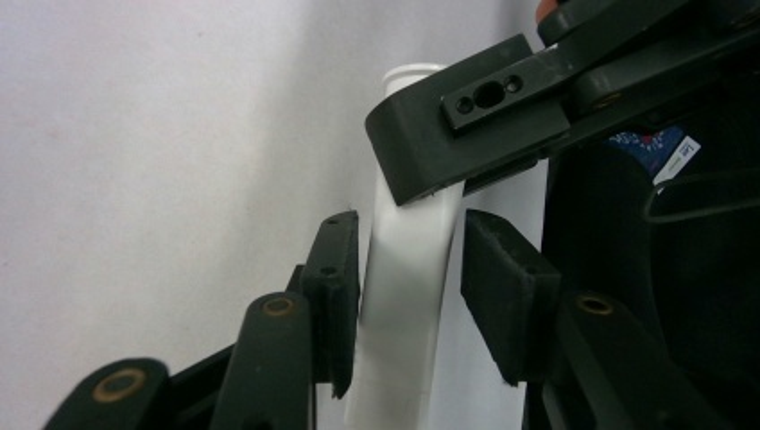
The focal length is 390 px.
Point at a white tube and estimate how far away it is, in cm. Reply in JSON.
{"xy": [413, 228], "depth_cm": 9.2}
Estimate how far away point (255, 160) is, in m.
0.143
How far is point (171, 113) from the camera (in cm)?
13.7
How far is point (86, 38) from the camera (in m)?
0.133
